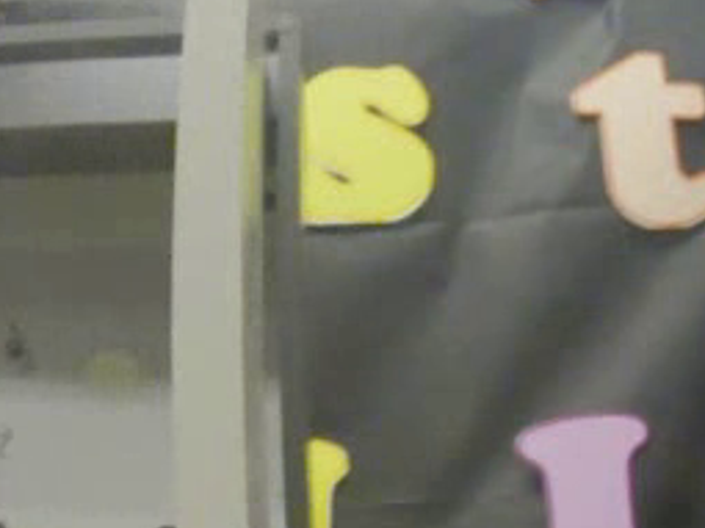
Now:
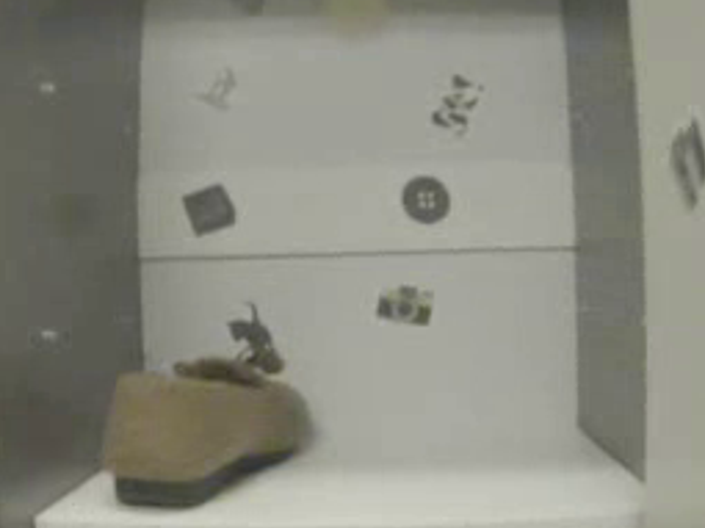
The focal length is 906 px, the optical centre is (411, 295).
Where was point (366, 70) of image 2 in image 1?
[113, 426]
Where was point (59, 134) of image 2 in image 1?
out of view
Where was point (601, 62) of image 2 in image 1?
[284, 447]
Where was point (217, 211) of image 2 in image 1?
out of view
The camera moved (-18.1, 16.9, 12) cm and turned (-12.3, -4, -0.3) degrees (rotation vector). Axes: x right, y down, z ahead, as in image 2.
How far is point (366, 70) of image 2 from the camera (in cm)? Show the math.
Same point in image 1: (113, 426)
Lens distortion: too large to triangulate
Depth ≈ 70.3 cm
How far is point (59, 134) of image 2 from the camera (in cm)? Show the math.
Same point in image 1: out of view, so can't triangulate
Depth ≈ 53.2 cm
